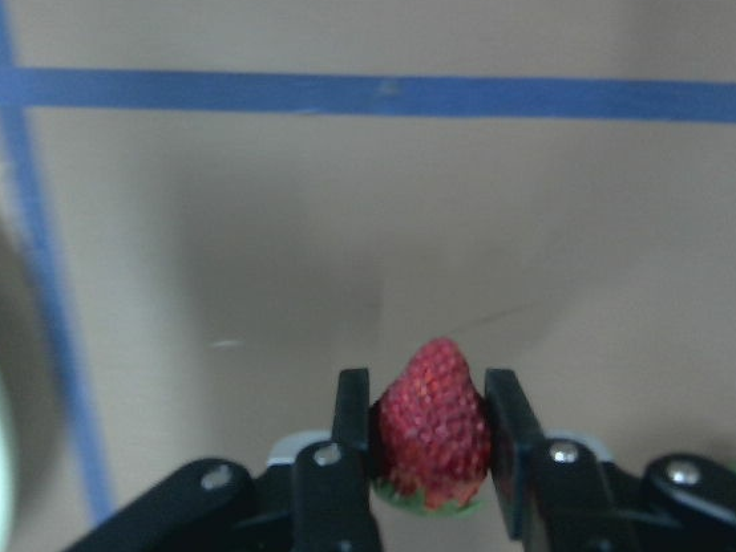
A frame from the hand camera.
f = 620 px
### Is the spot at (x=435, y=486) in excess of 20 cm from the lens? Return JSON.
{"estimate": false}

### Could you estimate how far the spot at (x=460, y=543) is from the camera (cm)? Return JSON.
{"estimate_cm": 20.1}

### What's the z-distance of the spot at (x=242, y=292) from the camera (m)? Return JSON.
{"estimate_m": 0.174}

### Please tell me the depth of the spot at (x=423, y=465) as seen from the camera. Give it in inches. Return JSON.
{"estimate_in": 5.2}

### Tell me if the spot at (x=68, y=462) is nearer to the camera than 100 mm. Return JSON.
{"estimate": false}

